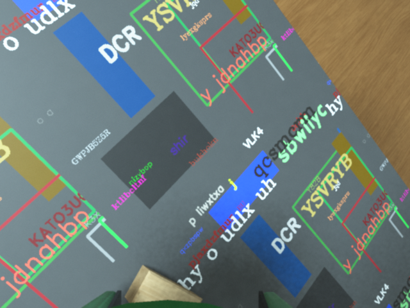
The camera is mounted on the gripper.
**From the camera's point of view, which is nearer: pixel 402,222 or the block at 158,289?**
The block at 158,289

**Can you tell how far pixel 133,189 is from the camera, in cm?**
20.4 cm

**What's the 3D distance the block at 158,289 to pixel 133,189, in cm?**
5.3 cm

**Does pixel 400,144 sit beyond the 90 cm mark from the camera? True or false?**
True

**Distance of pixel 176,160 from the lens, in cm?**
21.5 cm

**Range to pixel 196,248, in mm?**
217 mm

